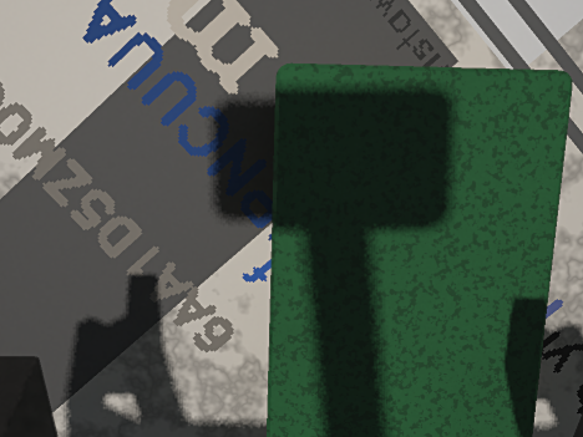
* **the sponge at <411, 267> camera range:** 151 mm
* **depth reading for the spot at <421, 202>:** 147 mm
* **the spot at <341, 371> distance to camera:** 157 mm
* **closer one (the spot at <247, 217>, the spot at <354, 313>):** the spot at <354, 313>
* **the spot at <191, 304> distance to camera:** 184 mm
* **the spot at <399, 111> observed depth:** 142 mm
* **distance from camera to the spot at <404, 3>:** 165 mm
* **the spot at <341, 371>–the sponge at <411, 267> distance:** 33 mm
